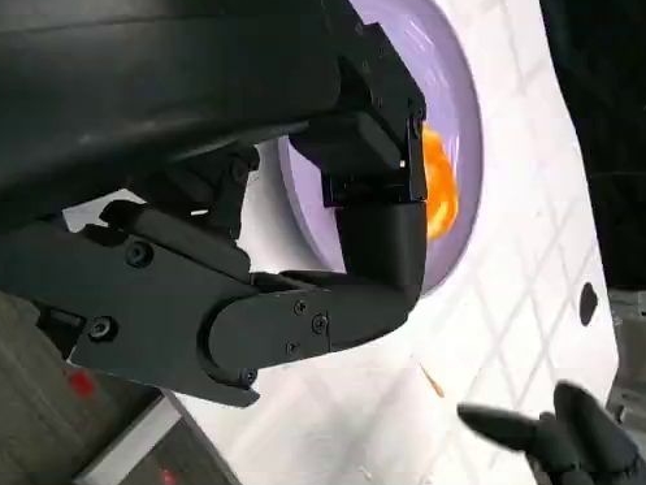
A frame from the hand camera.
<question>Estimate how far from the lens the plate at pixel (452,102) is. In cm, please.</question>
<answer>37.9</answer>
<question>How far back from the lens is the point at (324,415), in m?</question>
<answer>0.319</answer>
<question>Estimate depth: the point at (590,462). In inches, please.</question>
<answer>9.3</answer>
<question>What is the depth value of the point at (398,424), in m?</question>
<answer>0.373</answer>
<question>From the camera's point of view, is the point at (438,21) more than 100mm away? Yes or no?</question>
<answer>Yes</answer>
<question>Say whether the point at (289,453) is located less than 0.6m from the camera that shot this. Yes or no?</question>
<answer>Yes</answer>
